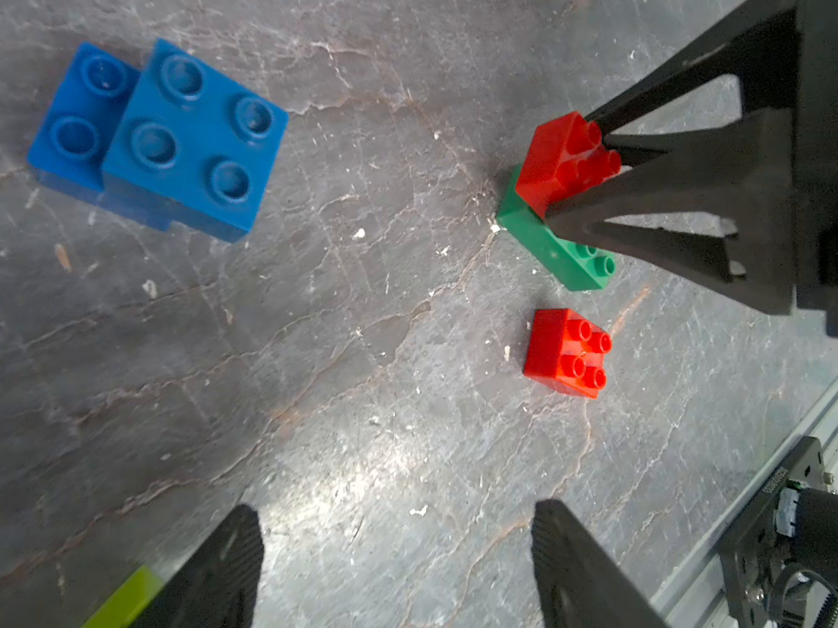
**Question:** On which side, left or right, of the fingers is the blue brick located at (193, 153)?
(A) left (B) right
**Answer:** A

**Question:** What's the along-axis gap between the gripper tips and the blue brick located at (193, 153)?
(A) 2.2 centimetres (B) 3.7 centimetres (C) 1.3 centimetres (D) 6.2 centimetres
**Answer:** B

